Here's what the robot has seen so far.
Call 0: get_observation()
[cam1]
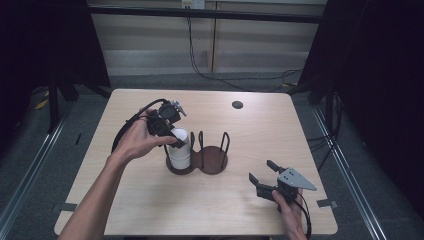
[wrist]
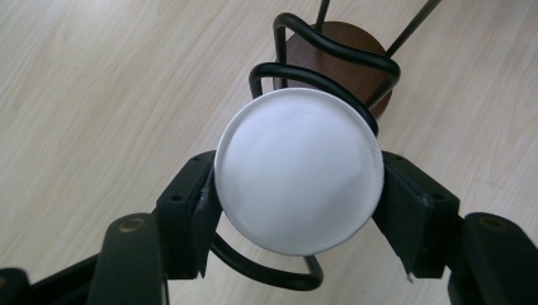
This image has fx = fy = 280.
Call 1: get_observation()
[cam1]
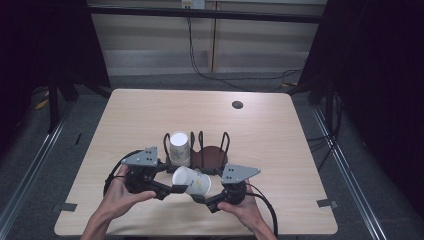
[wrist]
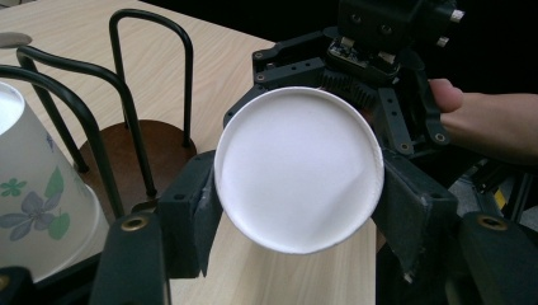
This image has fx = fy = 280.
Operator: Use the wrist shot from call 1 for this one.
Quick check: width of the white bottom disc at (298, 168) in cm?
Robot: 5.1 cm, roughly.
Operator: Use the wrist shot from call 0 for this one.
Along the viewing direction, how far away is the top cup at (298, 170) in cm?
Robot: Maybe 8.5 cm.
